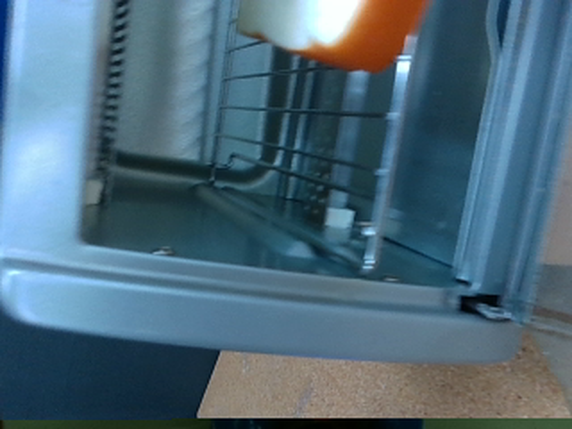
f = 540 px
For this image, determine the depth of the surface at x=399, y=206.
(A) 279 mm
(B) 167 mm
A

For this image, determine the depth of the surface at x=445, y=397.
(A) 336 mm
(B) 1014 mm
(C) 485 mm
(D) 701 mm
A

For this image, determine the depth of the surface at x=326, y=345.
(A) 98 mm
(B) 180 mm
B

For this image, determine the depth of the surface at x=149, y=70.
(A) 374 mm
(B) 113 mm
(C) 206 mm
A

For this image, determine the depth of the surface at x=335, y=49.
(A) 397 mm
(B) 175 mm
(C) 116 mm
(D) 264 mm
B

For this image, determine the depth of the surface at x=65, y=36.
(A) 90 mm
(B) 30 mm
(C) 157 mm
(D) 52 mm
C

